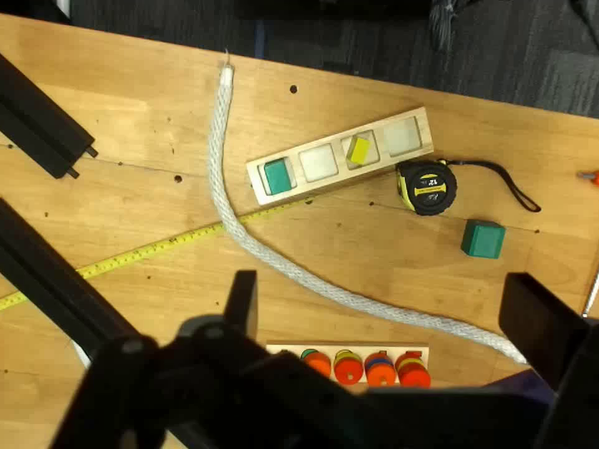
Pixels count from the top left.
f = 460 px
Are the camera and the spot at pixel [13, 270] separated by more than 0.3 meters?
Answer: yep
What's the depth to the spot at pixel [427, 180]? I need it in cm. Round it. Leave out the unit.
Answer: 52
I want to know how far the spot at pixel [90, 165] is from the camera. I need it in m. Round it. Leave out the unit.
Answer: 0.55
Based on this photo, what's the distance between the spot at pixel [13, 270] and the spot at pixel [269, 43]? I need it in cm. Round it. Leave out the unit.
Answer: 101
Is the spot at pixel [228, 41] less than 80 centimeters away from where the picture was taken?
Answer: nope
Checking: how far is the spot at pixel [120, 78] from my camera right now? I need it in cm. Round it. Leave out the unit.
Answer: 52
